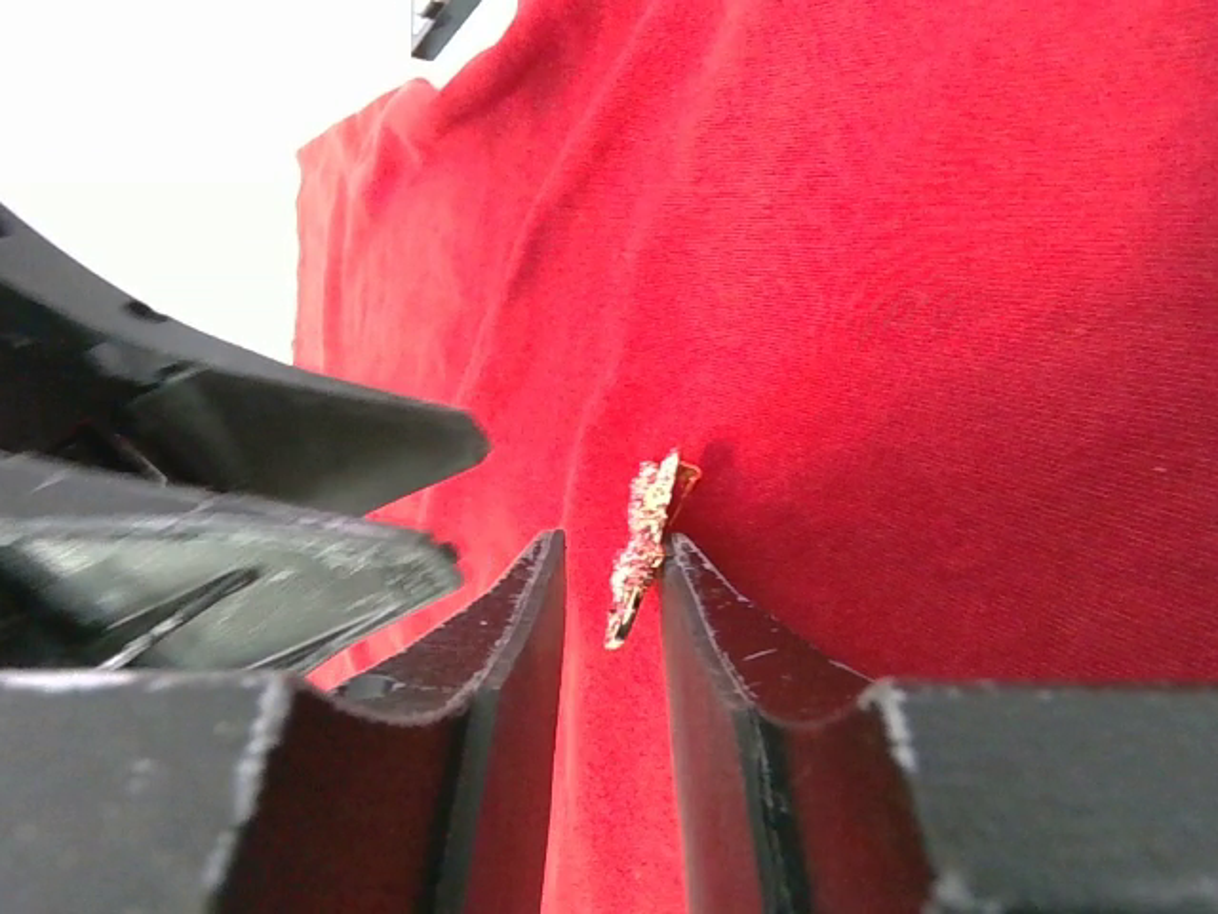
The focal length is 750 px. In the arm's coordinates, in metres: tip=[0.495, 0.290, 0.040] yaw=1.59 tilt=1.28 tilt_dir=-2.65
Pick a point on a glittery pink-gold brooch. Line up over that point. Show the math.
Glittery pink-gold brooch: at (661, 484)
Going straight down, the gripper lands at: (627, 546)
Error right in the image: about 0.005 m
Error up in the image: about 0.013 m
Image right, in the arm's axes = (cos(yaw), sin(yaw)) = (cos(1.59), sin(1.59)) = (-0.019, 1.000)
Image up, in the arm's axes = (-sin(yaw), cos(yaw)) = (-1.000, -0.019)
Move = error right * image right + error up * image up = 0.005 * (-0.019, 1.000) + 0.013 * (-1.000, -0.019) = (-0.013, 0.005) m
Target = tip + move = (0.495, 0.290) + (-0.013, 0.005) = (0.482, 0.295) m
Length of the move = sqrt((-0.013)^2 + 0.005^2) = 0.014 m
Lined up already (within 0.02 m)? 0.014 < 0.02, so yes
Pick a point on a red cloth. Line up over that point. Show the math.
Red cloth: at (878, 256)
Going straight down, the gripper lands at: (627, 546)
Error right in the image: about 0.057 m
Error up in the image: about 0.044 m
Image right, in the arm's axes = (cos(yaw), sin(yaw)) = (cos(1.59), sin(1.59)) = (-0.019, 1.000)
Image up, in the arm's axes = (-sin(yaw), cos(yaw)) = (-1.000, -0.019)
Move = error right * image right + error up * image up = 0.057 * (-0.019, 1.000) + 0.044 * (-1.000, -0.019) = (-0.045, 0.056) m
Target = tip + move = (0.495, 0.290) + (-0.045, 0.056) = (0.450, 0.346) m
Length of the move = sqrt((-0.045)^2 + 0.056^2) = 0.072 m
Lined up already (within 0.02 m)? 0.072 >= 0.02, so no
